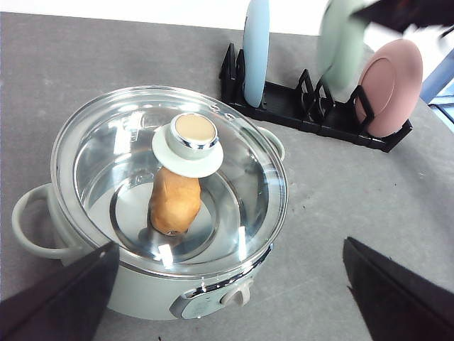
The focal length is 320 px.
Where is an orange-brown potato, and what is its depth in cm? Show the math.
Position in the image: (175, 202)
Endpoints: (151, 197), (199, 208)
Apparent size = √((199 − 151)² + (208 − 197)²) = 49 px
True size ≈ 5.8 cm
Distance = focal length × true size / apparent size = 320 × 5.8 / 49 = 37.9 cm
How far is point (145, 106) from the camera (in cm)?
39.2
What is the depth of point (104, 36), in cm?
66.6
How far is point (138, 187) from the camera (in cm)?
43.1
